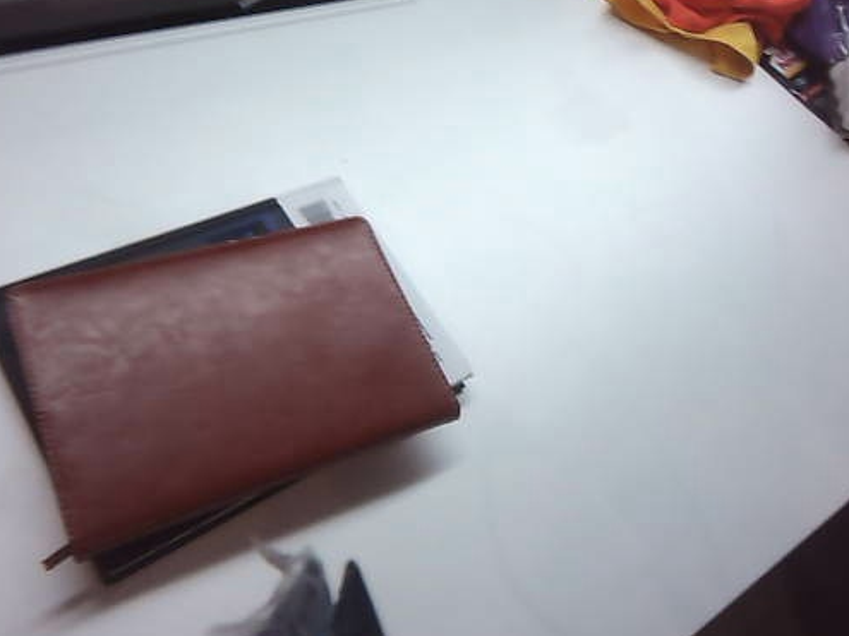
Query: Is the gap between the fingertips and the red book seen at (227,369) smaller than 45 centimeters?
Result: Yes
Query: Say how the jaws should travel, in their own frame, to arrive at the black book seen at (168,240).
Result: Left by 14.4 centimeters, down by 13.9 centimeters and forward by 37.8 centimeters
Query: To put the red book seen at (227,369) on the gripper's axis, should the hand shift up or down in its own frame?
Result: Down
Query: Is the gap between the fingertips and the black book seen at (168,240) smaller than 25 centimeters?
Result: No
